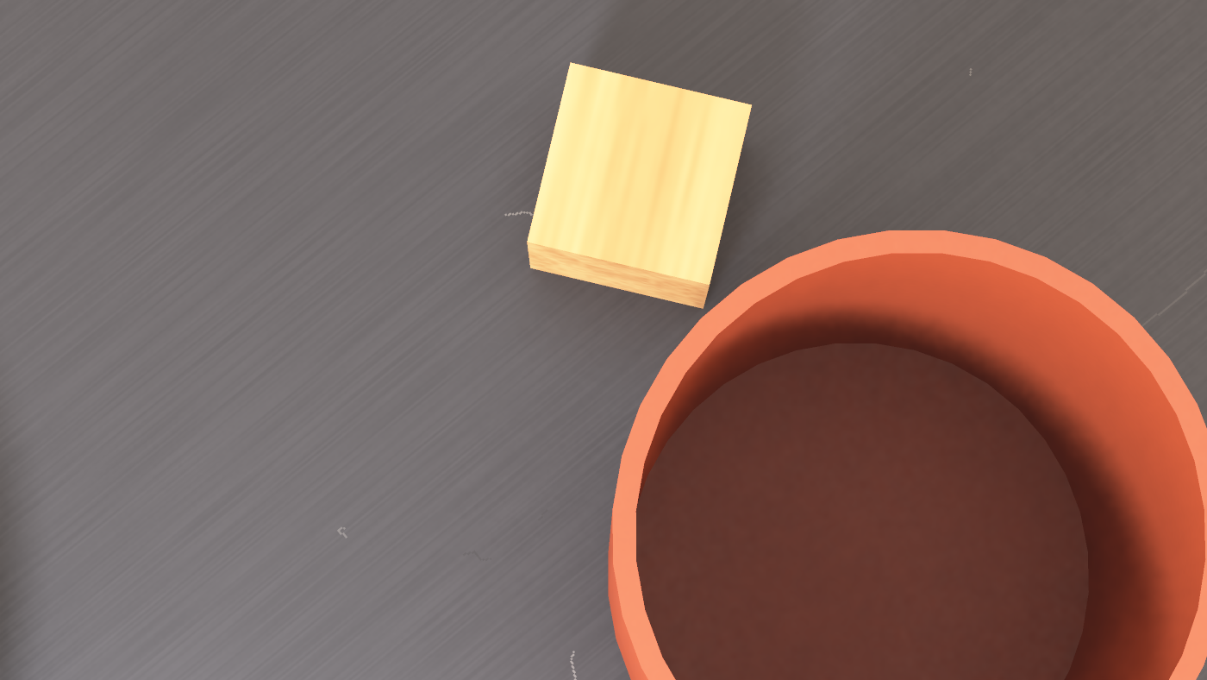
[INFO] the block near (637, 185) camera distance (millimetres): 507
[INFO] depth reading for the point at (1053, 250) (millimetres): 535
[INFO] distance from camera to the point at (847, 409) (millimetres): 527
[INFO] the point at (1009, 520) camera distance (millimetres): 526
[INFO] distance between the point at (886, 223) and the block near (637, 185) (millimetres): 50
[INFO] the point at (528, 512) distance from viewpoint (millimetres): 529
